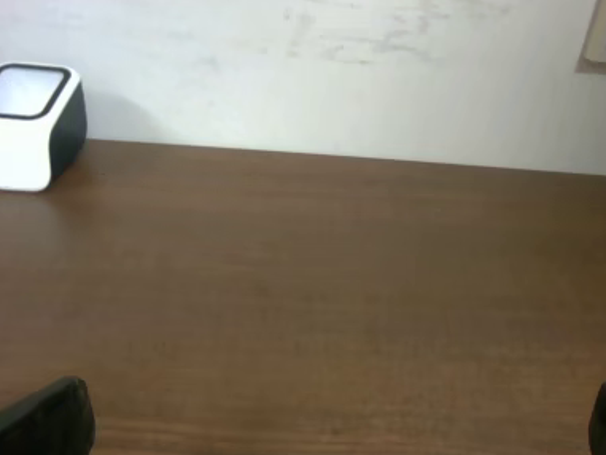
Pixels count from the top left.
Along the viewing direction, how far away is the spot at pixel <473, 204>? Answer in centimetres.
55.0cm
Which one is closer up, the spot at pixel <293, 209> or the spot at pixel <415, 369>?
the spot at pixel <415, 369>
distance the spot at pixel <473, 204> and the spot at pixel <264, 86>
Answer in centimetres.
27.3cm
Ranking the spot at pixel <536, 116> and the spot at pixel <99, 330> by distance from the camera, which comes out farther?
the spot at pixel <536, 116>
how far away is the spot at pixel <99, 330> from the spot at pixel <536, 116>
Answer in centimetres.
54.1cm
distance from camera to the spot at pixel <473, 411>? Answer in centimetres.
30.5cm
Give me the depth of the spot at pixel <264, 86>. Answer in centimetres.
60.2cm
